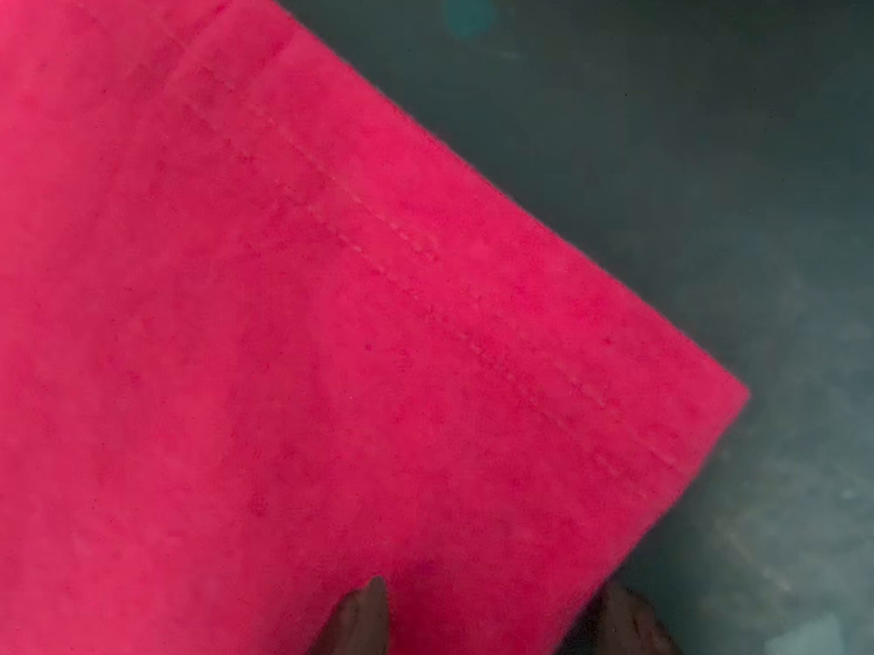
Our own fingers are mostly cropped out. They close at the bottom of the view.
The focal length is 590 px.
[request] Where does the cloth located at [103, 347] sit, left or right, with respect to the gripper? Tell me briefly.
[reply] Left, judging by the image.
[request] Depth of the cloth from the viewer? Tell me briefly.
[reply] Roughly 4.1 inches from the viewpoint.
